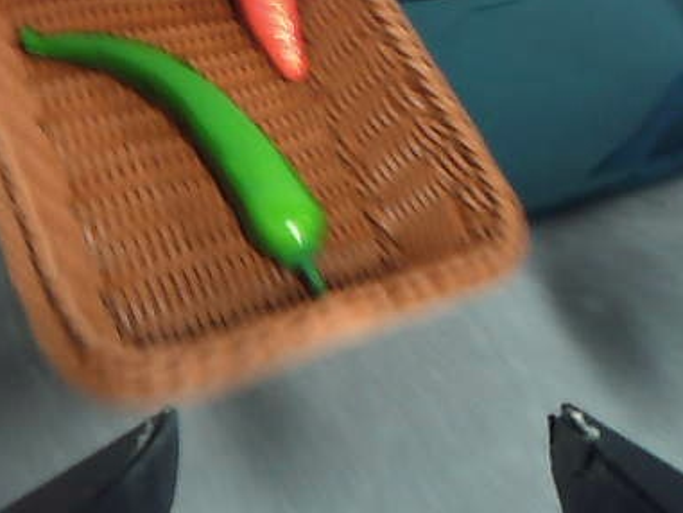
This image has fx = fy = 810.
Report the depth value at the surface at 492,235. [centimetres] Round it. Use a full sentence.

From the viewpoint of this photo, the surface at 492,235 is 34 cm away.

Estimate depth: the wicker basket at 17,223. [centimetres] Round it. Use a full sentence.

Seen from the camera, the wicker basket at 17,223 lies at a depth of 28 cm.

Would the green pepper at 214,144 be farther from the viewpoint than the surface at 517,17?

No

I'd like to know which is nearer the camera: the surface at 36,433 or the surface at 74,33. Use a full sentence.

Weighing the surface at 36,433 against the surface at 74,33 for camera distance, the nearer is the surface at 36,433.

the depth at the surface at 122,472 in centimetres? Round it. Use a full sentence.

From the lens, the surface at 122,472 is about 11 cm away.

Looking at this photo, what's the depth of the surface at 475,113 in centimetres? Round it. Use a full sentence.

The camera depth at the surface at 475,113 is 45 cm.

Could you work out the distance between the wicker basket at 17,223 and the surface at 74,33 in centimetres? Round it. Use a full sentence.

The vector from the wicker basket at 17,223 to the surface at 74,33 has a length of 15 cm.

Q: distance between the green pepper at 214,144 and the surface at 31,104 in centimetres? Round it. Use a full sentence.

distance from the green pepper at 214,144 to the surface at 31,104 is roughly 8 cm

